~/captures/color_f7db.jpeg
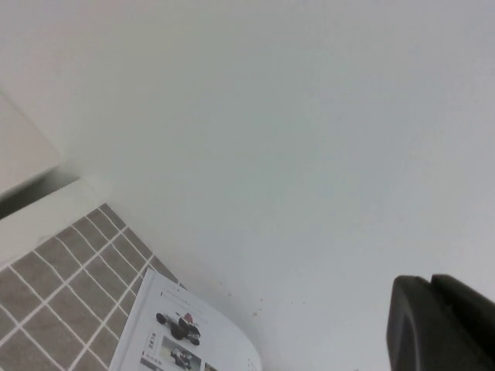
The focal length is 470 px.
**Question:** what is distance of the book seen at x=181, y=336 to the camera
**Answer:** Roughly 506 mm.

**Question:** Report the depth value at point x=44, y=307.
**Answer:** 375 mm or so.

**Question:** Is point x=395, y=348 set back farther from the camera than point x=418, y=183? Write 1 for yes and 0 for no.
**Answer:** 0

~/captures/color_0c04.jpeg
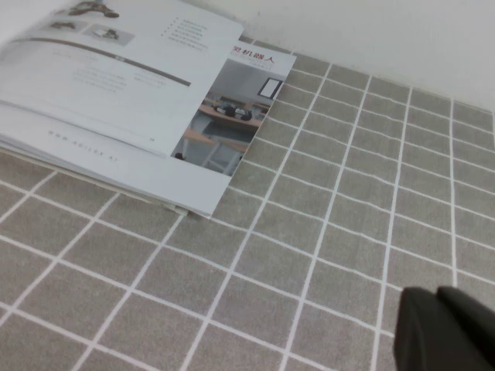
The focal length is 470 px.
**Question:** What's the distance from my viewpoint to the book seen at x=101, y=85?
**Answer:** Around 400 mm.

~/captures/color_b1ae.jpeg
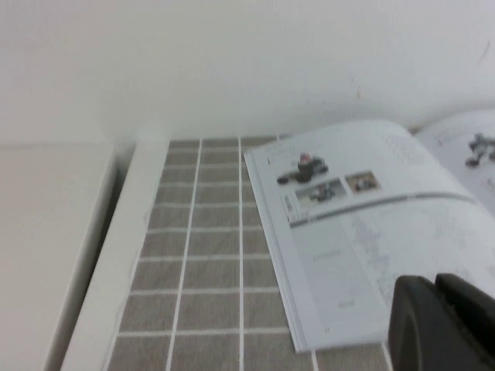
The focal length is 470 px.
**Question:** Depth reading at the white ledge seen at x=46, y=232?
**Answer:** The depth is 450 mm.

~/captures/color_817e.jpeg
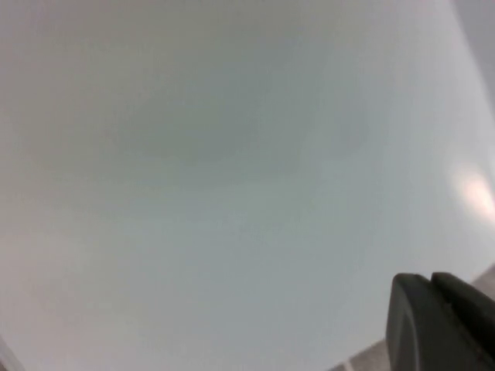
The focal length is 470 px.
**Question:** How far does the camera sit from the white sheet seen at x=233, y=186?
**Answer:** About 202 mm from the camera.

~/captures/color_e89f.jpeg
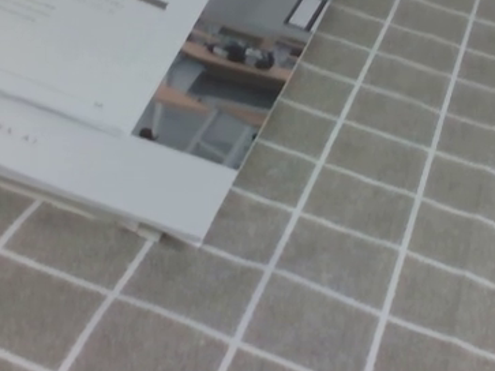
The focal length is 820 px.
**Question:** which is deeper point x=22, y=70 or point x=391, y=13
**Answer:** I think point x=391, y=13.

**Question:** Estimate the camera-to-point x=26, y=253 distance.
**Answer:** 321 mm.

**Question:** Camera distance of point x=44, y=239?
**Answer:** Point x=44, y=239 sits about 327 mm away.

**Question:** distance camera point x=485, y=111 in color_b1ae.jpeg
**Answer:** Its depth is about 571 mm.

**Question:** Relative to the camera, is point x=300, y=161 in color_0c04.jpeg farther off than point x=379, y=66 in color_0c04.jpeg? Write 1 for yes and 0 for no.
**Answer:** 0

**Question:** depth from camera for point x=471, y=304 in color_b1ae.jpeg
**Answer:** The depth is 93 mm.

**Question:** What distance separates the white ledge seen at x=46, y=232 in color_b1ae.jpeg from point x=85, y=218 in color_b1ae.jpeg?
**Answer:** They're about 37 mm apart.

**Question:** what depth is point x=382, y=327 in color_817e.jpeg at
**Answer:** That's 220 mm.

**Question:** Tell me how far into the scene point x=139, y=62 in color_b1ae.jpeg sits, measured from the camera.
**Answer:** It's roughly 534 mm from the lens.

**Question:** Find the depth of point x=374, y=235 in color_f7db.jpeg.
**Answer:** Around 552 mm.

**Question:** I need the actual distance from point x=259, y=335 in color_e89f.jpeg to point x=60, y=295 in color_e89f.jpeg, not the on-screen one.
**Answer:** I get 75 mm.

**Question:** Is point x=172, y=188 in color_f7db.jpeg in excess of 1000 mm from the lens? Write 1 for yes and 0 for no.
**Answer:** 0

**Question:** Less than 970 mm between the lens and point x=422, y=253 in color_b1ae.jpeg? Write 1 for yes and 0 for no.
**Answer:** 1

